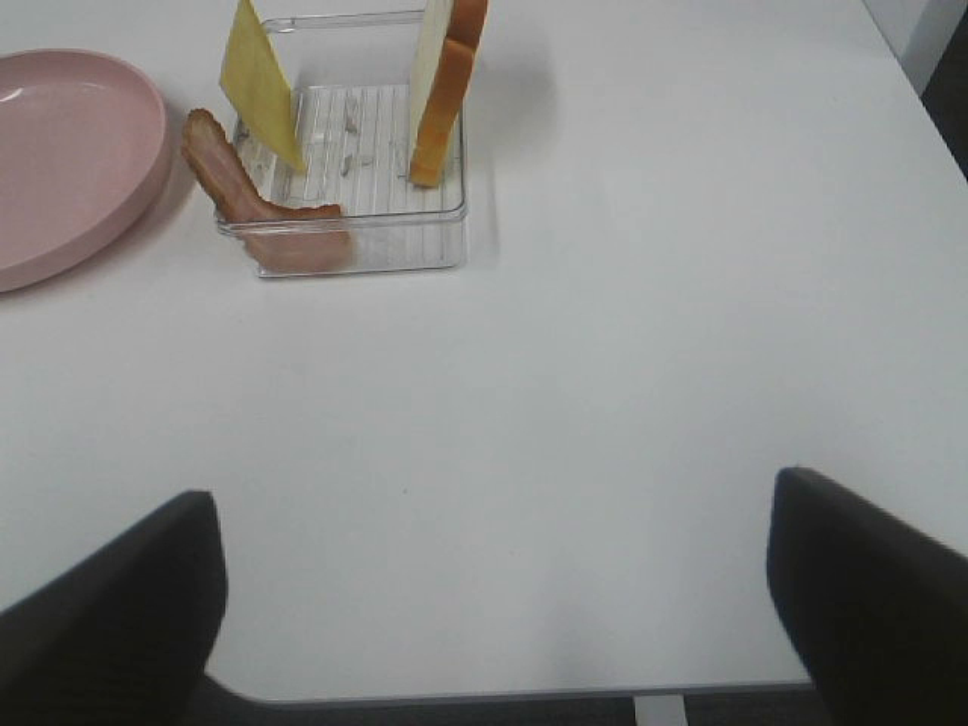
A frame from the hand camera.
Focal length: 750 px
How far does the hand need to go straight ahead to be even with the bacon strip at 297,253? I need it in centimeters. 31.1cm
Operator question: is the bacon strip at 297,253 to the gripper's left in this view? Yes
